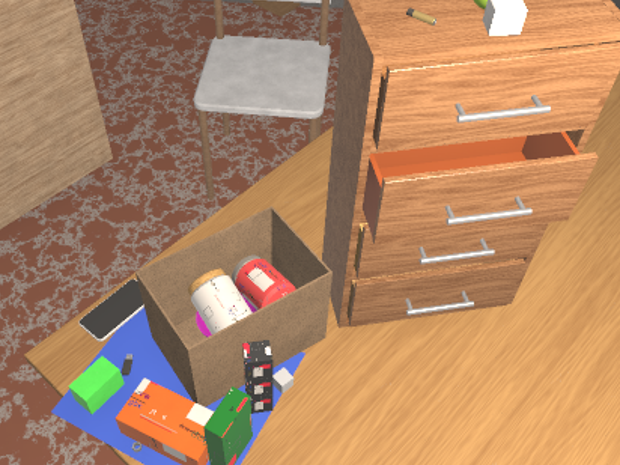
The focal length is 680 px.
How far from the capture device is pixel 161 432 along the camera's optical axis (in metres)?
1.177

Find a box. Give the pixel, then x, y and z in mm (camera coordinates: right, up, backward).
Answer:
(258, 375), at (-91, -250, -1172)

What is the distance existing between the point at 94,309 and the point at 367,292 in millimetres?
581

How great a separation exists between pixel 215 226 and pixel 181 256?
336 mm

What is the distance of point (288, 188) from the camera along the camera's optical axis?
168.3 centimetres

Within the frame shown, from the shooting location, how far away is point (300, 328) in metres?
1.303

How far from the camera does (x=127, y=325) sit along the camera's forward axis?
1396 millimetres

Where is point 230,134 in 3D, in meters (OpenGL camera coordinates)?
(-0.335, 0.413, -2.854)

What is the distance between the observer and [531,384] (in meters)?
1.349

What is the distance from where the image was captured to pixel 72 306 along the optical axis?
7.356ft

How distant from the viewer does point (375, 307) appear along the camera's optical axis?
1365 mm

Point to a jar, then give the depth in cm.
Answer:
(259,282), 128.0 cm

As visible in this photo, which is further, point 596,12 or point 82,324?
point 82,324

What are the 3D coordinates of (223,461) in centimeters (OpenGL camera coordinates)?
(-15.0, -39.6, -115.0)

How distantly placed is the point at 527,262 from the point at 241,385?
0.616m

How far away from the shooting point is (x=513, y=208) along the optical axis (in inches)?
44.41

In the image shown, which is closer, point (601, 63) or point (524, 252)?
point (601, 63)

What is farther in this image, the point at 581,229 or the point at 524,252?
the point at 581,229

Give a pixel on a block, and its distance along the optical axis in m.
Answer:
[97,384], 1.241 m

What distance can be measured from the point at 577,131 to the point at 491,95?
0.722 feet
